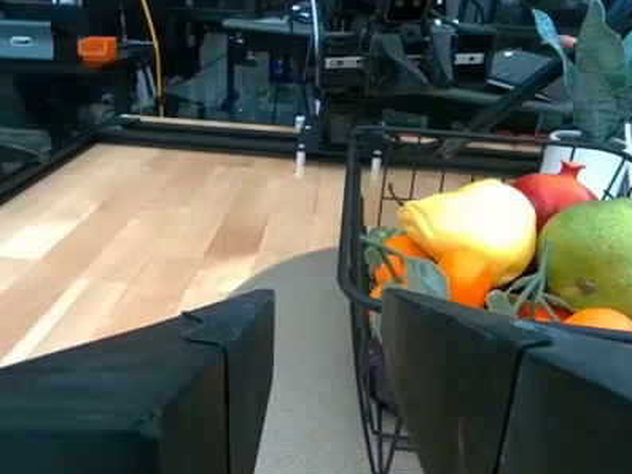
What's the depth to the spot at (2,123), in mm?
around 3030mm

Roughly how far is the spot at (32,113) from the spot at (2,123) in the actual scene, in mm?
around 235mm

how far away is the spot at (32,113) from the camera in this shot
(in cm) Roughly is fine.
around 298cm

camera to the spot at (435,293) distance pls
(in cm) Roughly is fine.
around 32cm

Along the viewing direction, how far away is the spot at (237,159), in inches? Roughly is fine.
around 29in

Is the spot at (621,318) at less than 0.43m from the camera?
yes

